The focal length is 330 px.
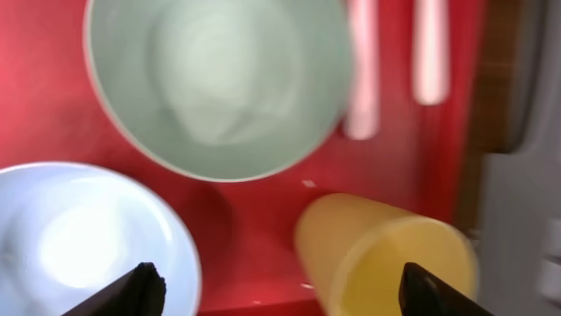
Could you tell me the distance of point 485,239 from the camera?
0.266 metres

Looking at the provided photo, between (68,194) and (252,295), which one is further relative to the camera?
(252,295)

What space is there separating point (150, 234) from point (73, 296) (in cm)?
5.7

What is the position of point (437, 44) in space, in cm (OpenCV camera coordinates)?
(10.5, -7.6, 21.8)

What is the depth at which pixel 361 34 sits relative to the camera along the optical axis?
0.203 meters

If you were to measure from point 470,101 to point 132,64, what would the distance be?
0.230 m

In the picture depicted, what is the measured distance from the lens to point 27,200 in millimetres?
169

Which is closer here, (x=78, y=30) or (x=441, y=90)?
(x=78, y=30)

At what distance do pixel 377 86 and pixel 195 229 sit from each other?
0.150 metres

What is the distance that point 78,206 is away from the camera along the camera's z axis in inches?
7.18

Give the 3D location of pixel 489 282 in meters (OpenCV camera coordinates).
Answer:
(0.172, 0.102, 0.265)

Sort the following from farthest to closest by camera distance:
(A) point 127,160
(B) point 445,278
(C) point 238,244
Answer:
(C) point 238,244, (A) point 127,160, (B) point 445,278

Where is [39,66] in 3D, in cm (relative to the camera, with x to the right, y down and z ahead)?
(-12.5, -4.7, 17.0)

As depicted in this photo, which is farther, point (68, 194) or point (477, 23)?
point (477, 23)

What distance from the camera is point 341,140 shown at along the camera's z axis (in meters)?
0.221

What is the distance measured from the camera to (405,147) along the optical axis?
0.235 m

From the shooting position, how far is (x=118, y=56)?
0.517ft

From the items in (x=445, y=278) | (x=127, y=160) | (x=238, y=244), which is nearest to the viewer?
(x=445, y=278)

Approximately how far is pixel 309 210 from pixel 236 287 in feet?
0.233

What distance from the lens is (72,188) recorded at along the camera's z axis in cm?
17.7

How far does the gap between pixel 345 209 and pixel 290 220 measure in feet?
0.164

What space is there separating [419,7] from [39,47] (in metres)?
0.222

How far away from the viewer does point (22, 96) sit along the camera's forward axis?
0.170 meters
